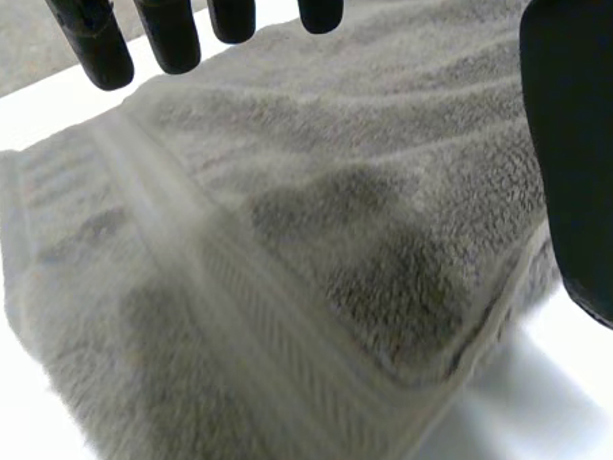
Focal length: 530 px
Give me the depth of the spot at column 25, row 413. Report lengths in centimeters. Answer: ~29.7 cm
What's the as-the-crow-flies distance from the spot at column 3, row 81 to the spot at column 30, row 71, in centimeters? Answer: ~3.4 cm
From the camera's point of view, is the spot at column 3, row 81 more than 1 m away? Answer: no
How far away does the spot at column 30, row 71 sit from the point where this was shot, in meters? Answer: ~0.653 m
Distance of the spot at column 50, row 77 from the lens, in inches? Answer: ~25.6 in
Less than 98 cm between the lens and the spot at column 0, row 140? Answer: yes
